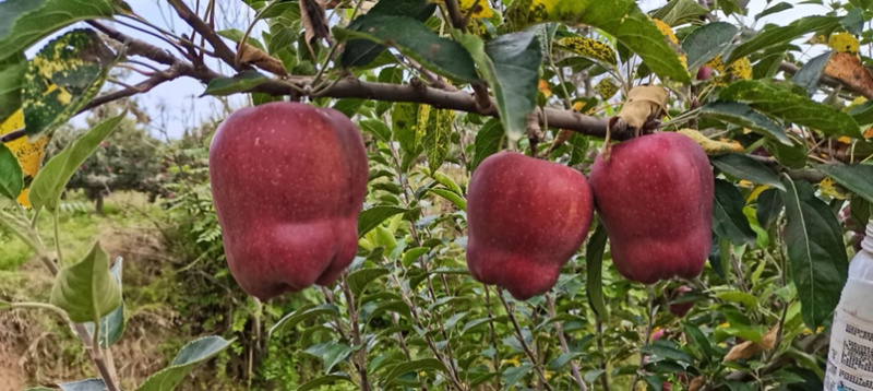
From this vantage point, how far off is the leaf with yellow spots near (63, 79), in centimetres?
Somewhere near 33.5 centimetres.
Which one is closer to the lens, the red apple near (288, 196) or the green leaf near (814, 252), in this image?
The red apple, it seems.
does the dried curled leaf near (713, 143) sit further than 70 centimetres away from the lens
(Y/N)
N.
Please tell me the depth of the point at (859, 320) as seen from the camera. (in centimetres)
Somewhere near 54.4 centimetres.
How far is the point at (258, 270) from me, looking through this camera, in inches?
It's roughly 15.0 inches from the lens.
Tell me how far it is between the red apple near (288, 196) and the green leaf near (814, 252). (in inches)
~12.6 inches
